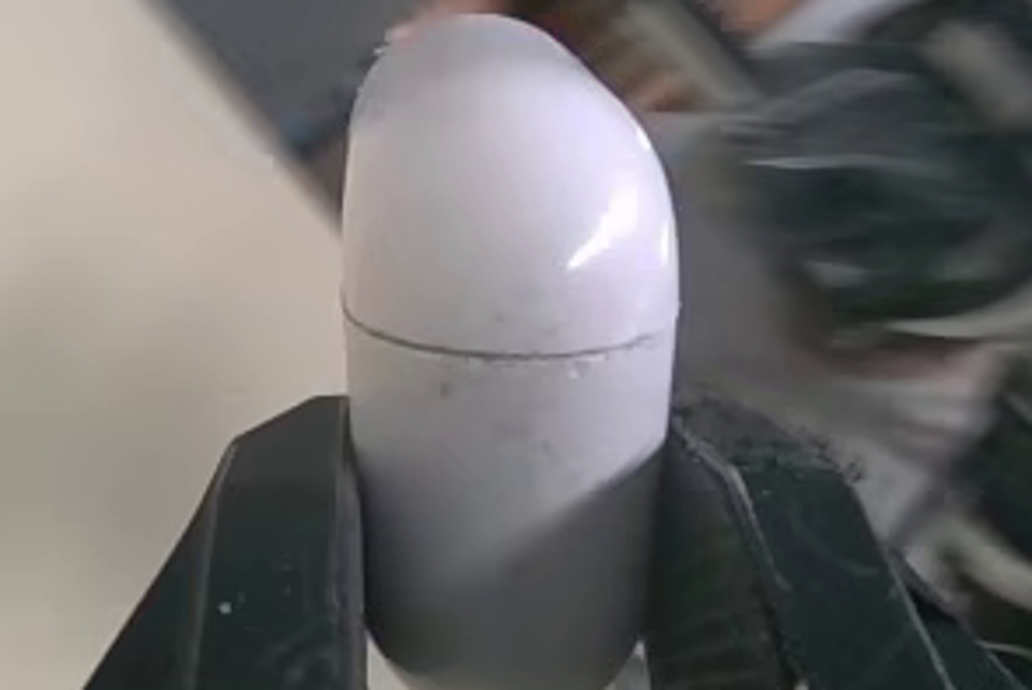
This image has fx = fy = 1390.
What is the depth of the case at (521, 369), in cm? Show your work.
Real size ≈ 2.0 cm
Edges: (348, 369), (673, 369)
Apparent size = 673 - 348 = 325 px
Depth = focal length · real size / apparent size = 1390 · 2.0 / 325 = 8.6 cm
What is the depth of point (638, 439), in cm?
8.3
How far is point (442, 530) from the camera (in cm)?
8.2
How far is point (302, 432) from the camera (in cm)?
8.4
